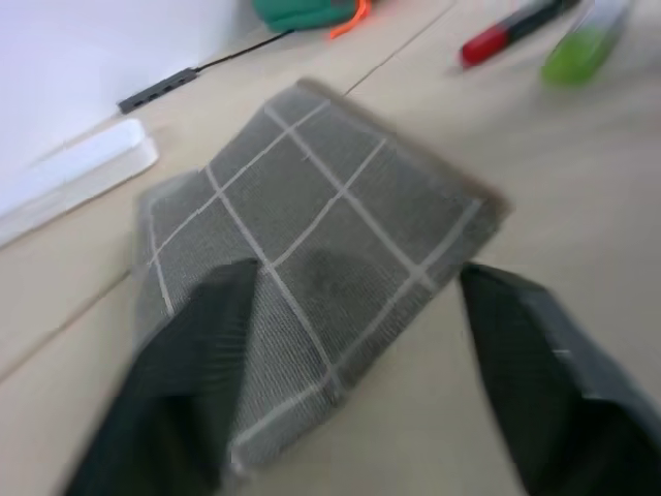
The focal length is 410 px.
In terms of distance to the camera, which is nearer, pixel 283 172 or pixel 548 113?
pixel 283 172

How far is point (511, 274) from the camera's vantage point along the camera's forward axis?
89mm

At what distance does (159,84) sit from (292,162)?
1.654ft

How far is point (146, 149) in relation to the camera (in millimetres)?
347

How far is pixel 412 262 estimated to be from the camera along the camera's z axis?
0.383 ft

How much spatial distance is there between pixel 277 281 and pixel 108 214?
0.772 ft

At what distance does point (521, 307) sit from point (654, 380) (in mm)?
60

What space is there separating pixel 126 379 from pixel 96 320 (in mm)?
168

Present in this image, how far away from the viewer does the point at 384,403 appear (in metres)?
0.112

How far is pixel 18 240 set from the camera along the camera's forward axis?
33.6 cm

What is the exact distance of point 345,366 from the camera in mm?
114

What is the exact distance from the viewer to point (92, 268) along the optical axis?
0.255 meters

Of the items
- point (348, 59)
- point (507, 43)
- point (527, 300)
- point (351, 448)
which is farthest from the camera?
point (348, 59)

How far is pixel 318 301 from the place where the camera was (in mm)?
124

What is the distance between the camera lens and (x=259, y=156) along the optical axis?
0.178 m

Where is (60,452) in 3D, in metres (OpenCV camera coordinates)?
(-0.102, 0.077, 0.154)

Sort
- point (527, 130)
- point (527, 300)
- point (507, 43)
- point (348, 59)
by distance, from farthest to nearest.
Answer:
point (348, 59) > point (507, 43) > point (527, 130) > point (527, 300)

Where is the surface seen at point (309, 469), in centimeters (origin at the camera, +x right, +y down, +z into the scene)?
(-0.5, 5.7, 10.5)

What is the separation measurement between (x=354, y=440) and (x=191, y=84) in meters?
0.557

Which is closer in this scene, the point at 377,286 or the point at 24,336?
the point at 377,286

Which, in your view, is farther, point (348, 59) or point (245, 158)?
point (348, 59)

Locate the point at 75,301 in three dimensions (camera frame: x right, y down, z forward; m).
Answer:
(-0.145, 0.029, 0.232)

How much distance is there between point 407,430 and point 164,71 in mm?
645
